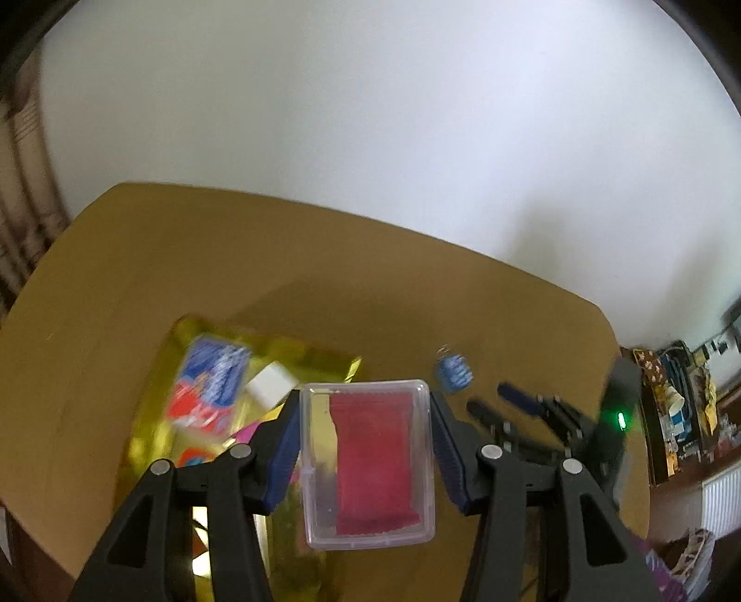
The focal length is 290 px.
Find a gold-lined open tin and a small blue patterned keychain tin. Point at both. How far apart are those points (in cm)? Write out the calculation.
Gold-lined open tin: pixel (153, 394), depth ≈ 23.1 cm
Small blue patterned keychain tin: pixel (454, 373), depth ≈ 33.0 cm
Difference across the image ≈ 32.9 cm
Depth difference = 33.0 − 23.1 = 9.9 cm
Distance = √(difference across the image² + depth difference²) = √(32.9² + 9.9²) = 34.4 cm
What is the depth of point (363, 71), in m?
0.293
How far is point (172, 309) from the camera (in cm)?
28.9
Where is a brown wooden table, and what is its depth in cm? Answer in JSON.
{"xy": [139, 260], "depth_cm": 30.9}
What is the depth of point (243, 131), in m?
0.373
